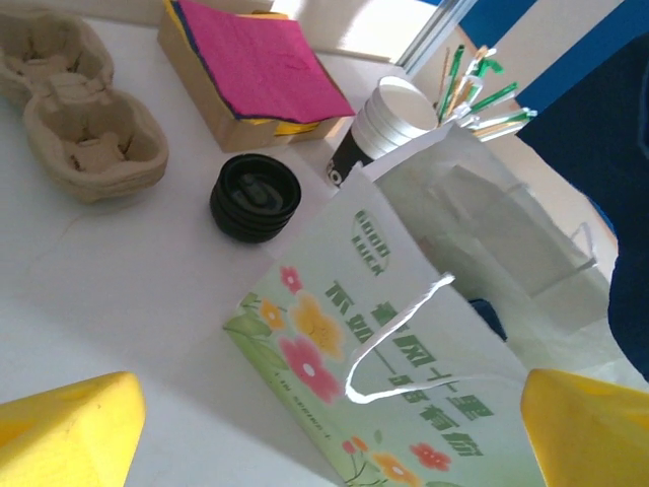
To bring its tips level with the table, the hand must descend 11.5 inches.
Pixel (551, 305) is 8.7 inches above the table.
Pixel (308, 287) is 6.4 inches above the table.
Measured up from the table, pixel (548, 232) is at 10.0 inches.
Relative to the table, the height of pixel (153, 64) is 0.0 inches.
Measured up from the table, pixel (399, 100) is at 6.2 inches.
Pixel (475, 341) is 9.9 inches above the table.
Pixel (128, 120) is 2.2 inches above the table.
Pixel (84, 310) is 0.0 inches above the table.
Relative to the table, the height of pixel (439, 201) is 8.3 inches.
